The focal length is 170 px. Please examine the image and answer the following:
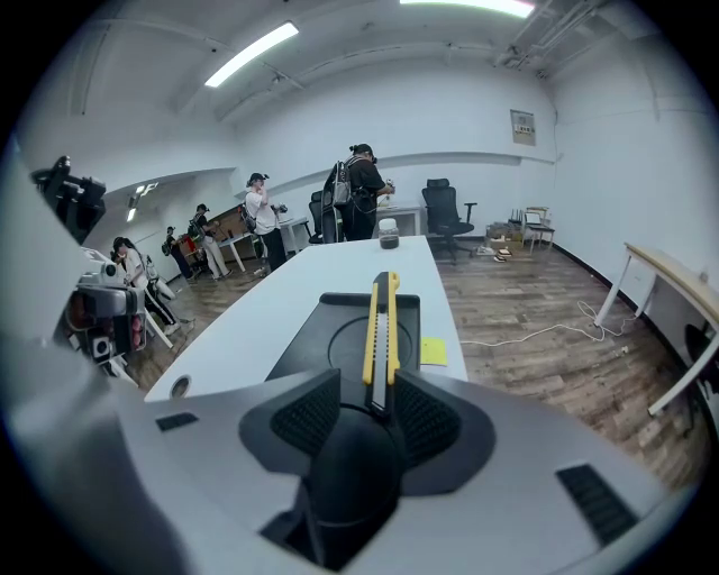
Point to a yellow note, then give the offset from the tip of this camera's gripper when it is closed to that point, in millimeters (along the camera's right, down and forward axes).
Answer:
[433, 350], offset (103, 38, 113)

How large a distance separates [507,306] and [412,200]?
206.6cm

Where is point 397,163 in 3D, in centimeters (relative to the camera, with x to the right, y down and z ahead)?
(49.9, -188.2, 224.0)

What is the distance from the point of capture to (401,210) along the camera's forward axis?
5.878 feet

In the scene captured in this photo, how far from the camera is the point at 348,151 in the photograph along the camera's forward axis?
2.211 m

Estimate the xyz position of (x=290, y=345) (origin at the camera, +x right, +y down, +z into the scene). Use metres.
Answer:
(-0.082, 0.066, 0.174)

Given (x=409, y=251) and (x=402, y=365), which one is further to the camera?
(x=409, y=251)

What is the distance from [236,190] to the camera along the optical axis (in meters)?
2.700

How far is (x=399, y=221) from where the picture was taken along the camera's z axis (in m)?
2.725

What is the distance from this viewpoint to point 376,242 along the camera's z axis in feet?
2.410

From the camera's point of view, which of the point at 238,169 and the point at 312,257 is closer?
the point at 312,257

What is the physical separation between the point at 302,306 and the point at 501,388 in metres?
1.098

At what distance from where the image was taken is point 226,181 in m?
2.594

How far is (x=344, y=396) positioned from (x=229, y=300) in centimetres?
287.7

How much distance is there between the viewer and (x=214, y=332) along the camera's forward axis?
344mm

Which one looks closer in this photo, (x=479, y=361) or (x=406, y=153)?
(x=479, y=361)

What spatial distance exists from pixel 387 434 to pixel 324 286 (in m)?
0.401

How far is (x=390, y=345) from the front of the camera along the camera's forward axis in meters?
0.138
